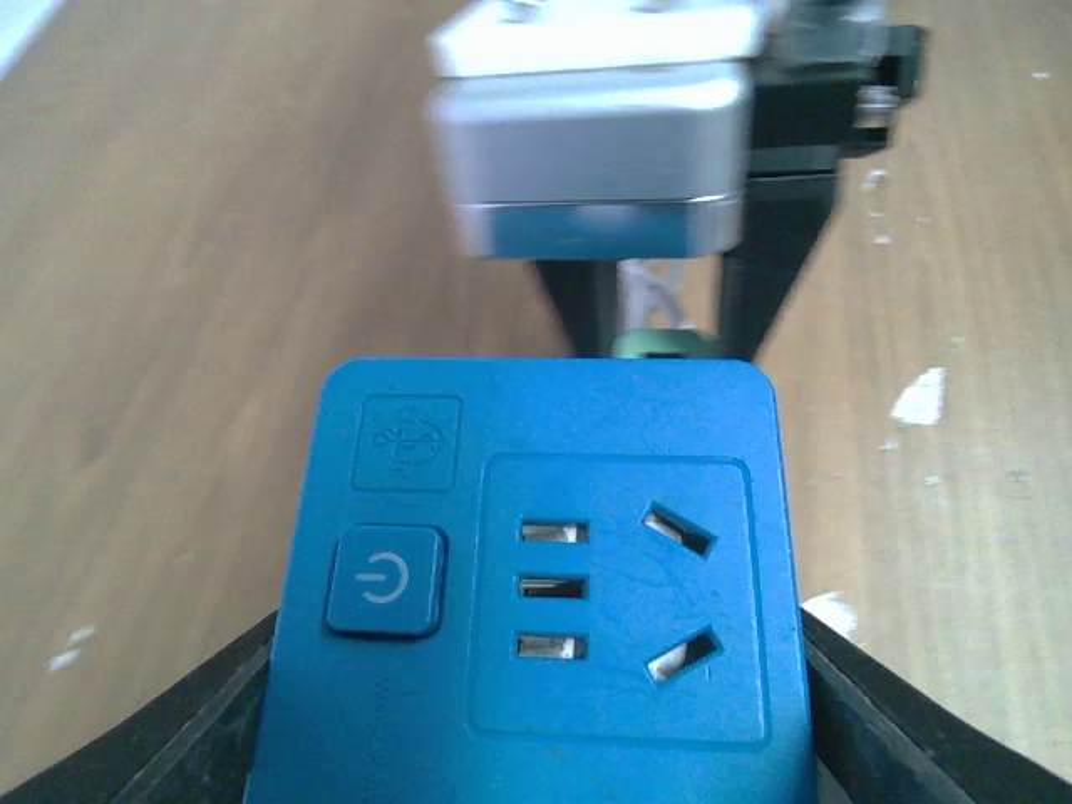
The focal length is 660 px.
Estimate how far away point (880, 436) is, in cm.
23.7
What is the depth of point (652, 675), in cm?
7.0
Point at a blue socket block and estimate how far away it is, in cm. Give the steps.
Pixel: (538, 610)
Edges: (287, 582), (793, 582)
Span in pixels = 793 − 287 = 506 px
Actual span ≈ 5.7 cm
Distance = focal length × actual span / span in pixels = 660 × 5.7 / 506 = 7.4 cm
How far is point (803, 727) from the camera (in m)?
0.066
